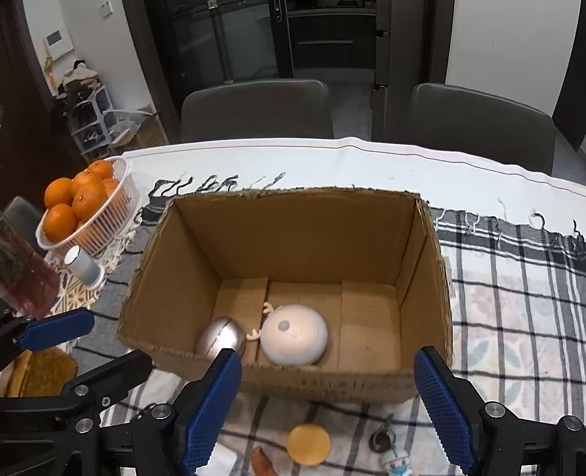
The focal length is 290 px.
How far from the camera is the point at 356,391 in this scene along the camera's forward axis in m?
0.187

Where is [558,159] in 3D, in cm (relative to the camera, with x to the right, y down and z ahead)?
(217.1, -76.9, 164.8)

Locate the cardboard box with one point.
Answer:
[322, 387]

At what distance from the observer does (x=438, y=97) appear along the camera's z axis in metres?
0.514

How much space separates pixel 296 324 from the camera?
28.4cm

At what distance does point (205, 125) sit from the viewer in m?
0.650

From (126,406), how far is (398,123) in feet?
5.692

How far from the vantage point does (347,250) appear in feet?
0.972

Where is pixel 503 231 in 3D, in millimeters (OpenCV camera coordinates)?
(320, -19, 368)

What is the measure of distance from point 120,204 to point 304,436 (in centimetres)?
48.9

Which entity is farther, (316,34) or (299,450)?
(316,34)

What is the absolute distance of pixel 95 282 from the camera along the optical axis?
41.3 centimetres

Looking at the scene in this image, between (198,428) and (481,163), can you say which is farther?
(481,163)

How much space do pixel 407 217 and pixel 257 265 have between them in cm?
17.7

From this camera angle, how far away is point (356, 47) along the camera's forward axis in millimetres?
2599

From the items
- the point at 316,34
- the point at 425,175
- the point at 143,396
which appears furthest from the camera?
the point at 316,34

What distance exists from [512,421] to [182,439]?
0.089 metres

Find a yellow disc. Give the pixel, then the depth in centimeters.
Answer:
(308, 443), 20.7 centimeters

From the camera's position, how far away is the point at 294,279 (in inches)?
13.75
